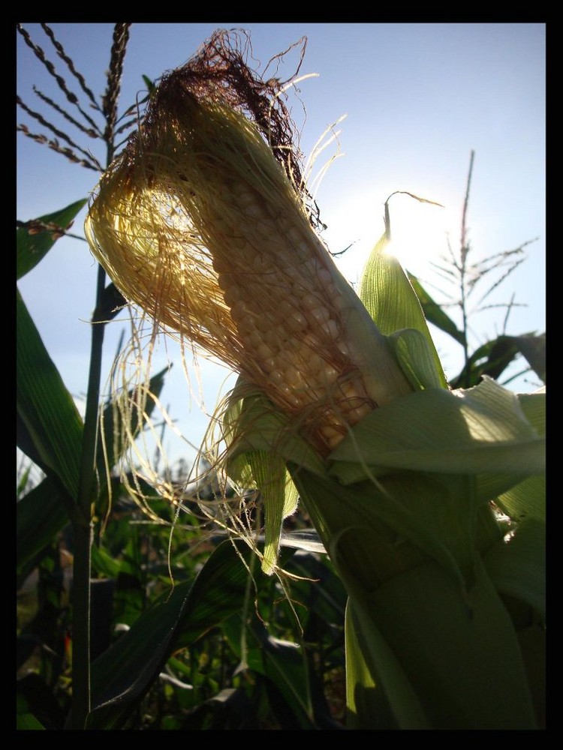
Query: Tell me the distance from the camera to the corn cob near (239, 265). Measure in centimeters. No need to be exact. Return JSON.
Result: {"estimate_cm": 24}
